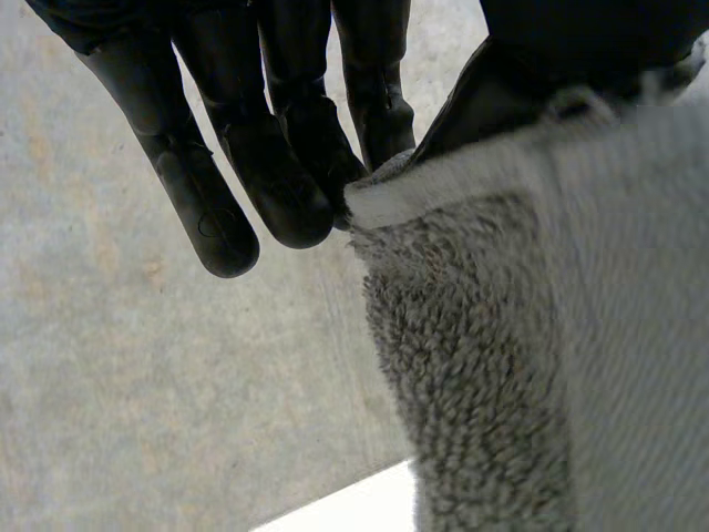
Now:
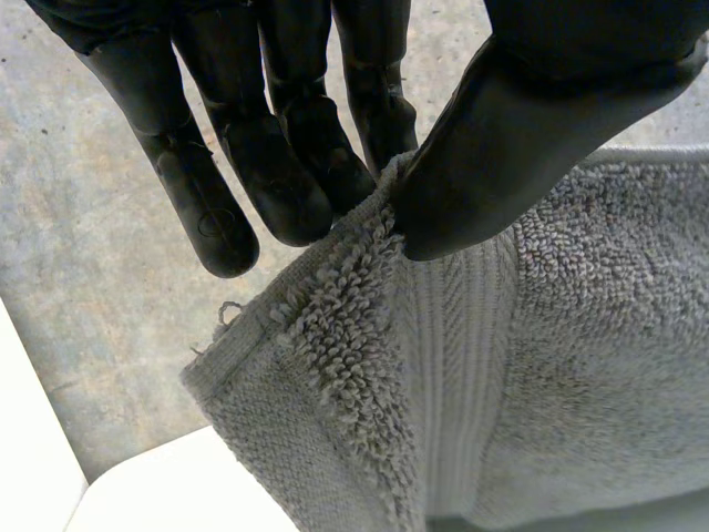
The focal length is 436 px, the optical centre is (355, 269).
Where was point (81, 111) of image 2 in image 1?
[19, 236]
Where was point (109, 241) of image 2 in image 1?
[28, 373]
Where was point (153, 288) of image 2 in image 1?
[73, 426]
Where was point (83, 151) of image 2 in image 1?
[14, 277]
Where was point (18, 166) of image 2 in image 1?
out of view
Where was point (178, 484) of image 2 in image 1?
out of view
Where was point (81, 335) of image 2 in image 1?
out of view
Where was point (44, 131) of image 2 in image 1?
out of view
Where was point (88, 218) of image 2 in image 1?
[7, 349]
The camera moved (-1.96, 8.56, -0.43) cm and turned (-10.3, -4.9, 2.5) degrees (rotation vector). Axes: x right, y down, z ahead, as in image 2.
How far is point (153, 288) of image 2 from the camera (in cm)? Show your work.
In image 1: (73, 426)
Lens distortion: small
Without the rotation = (73, 426) rotated by (10.3, 4.9, -2.5) degrees = (139, 347)
Shift in y = 347 - 288 = 59 px
Pixels from centre = 347 - 269 = 78 px
Depth = (focal length * move down - pixels from centre * move ahead) / shift = (436 * 8.56 - 78 * (-0.43)) / 59 = (3732.16 - (-33.54)) / 59 = 3765.7 / 59 = 63.8 cm
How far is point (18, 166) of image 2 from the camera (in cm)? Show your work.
In image 1: out of view, so can't triangulate
Depth ~ 56.3 cm
